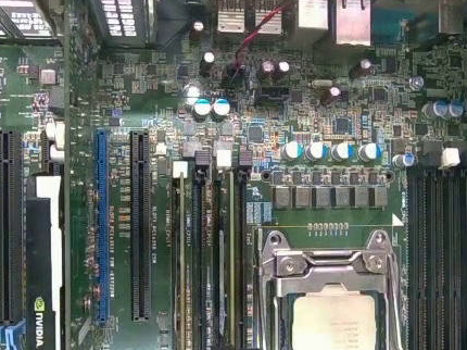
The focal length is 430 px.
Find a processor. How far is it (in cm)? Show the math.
Location: (332, 330)
Edges: (291, 333), (376, 333)
Span in pixels = 376 − 291 = 85 px
True span ≈ 4.4 cm
Depth = focal length × true span ÷ span in pixels = 430 × 4.4 ÷ 85 = 22.3 cm
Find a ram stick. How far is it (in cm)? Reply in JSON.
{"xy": [230, 262], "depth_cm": 21.2}
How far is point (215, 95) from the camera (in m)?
0.22
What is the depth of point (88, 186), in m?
0.17
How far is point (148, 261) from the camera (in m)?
0.21
